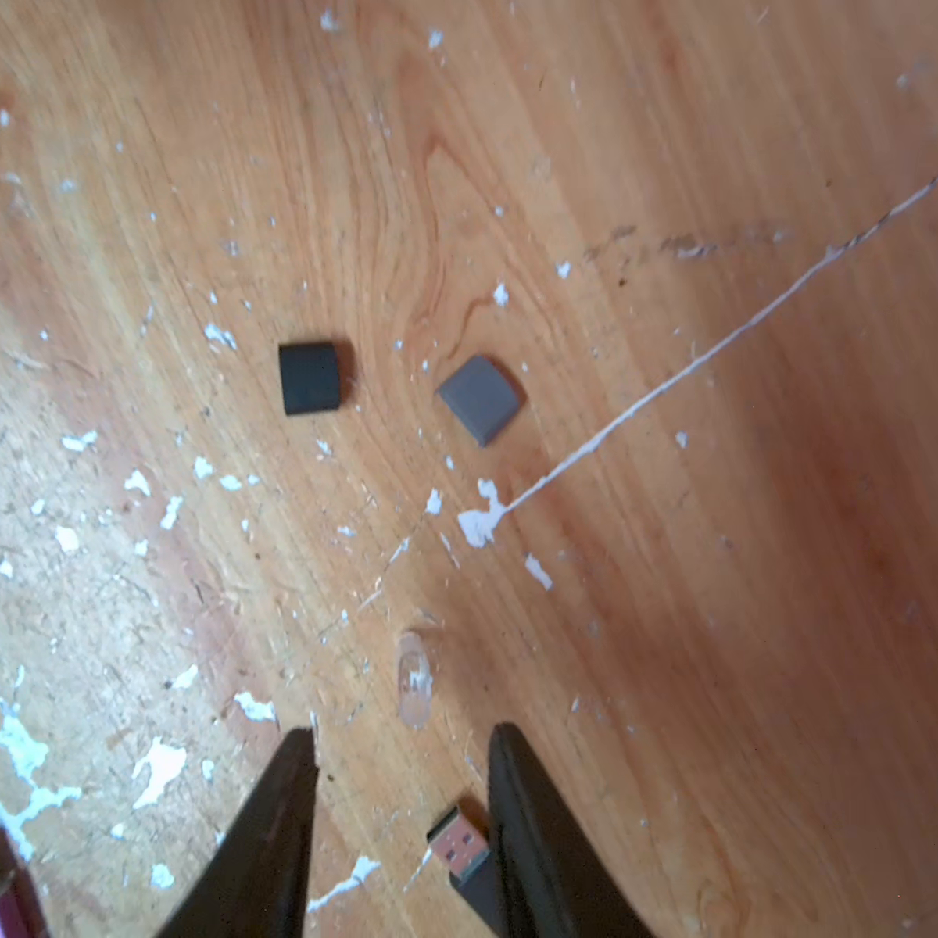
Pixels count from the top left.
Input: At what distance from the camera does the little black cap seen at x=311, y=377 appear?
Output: 5.3 in
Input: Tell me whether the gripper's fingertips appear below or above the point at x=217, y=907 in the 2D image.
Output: above
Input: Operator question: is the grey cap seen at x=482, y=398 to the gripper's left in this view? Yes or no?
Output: no
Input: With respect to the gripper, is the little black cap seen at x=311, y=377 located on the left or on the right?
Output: left
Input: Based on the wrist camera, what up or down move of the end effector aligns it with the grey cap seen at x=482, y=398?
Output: 1.5 in up
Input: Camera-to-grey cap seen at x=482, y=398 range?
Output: 5.5 in
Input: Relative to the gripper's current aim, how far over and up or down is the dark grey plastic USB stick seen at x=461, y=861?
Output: 0.6 in right; 2.7 in down
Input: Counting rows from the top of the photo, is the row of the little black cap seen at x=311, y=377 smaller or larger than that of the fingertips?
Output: smaller
